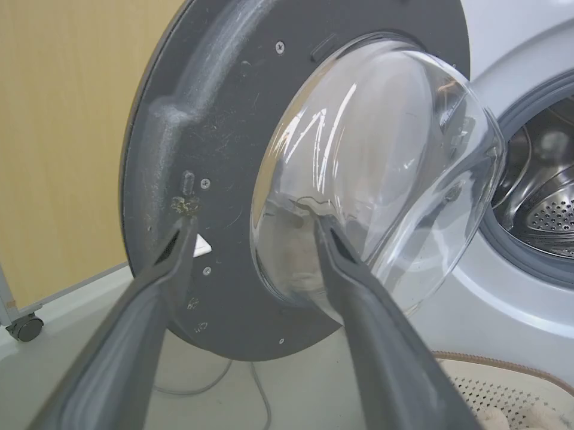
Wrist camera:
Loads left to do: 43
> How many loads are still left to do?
There are 43 loads left to do.
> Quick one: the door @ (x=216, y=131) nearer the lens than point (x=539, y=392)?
Yes.
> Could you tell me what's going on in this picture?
A two-fingered gripper is in front of the open round door of a front-loading washing machine, with part of the metal drum visible on the right and a perforated basket below it.
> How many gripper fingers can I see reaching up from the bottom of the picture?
There are two gripper fingers.
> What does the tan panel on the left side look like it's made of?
It looks like it is made of light-coloured wood or a wood-effect board.
